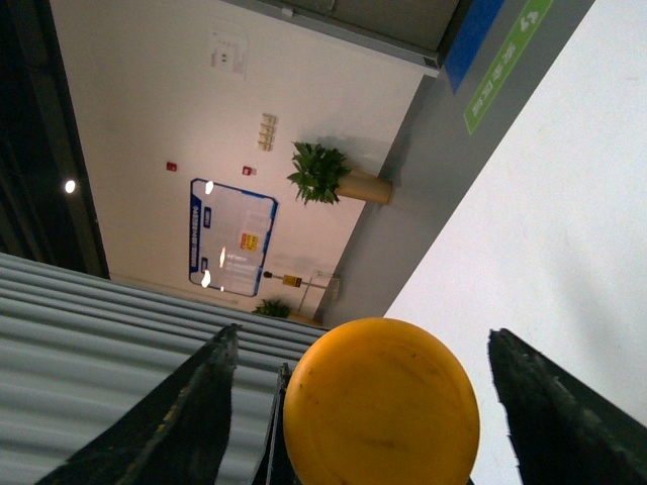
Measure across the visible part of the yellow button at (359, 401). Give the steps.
True size ≈ 3.9 cm
Edge pixels: (283, 401), (475, 401)
Size in the image = 475 - 283 = 192 px
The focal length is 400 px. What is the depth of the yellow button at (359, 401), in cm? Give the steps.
Distance = focal length · true size / size in the image = 400 · 3.9 / 192 = 8.1 cm
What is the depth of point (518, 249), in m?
0.440
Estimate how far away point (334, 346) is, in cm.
8.1
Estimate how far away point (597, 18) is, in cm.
39.8
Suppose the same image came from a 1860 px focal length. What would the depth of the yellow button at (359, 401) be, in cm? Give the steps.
Distance = focal length · true size / size in the image = 1860 · 3.9 / 192 = 37.8 cm
